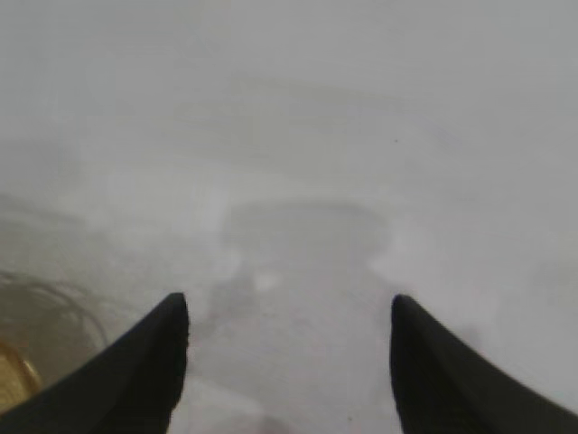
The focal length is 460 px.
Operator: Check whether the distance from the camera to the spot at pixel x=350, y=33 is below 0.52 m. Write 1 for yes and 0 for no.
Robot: 1
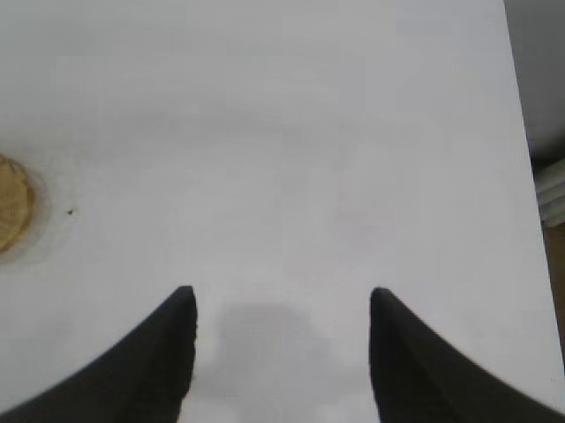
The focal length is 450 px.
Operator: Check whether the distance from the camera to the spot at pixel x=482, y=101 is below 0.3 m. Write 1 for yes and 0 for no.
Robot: 0
